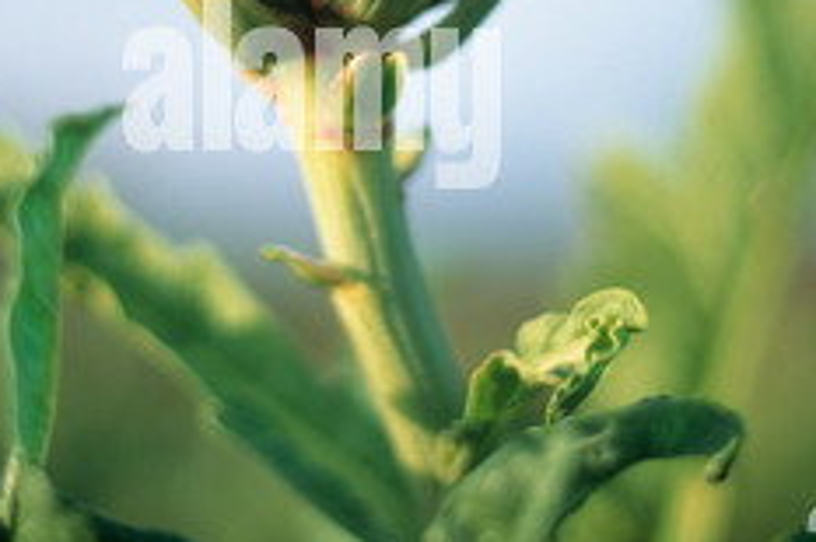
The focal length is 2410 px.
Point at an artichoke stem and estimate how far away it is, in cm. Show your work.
Pixel: (379, 288)
Endpoints: (306, 71), (432, 487)
Span in the image = sqrt((432 - 306)^2 + (487 - 71)^2) = 435 px
Actual span: about 8.6 cm
Distance = focal length * actual span / span in the image = 2410 * 8.6 / 435 = 47.6 cm
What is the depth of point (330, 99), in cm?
47.0
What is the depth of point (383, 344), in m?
0.473
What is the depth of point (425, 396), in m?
0.469
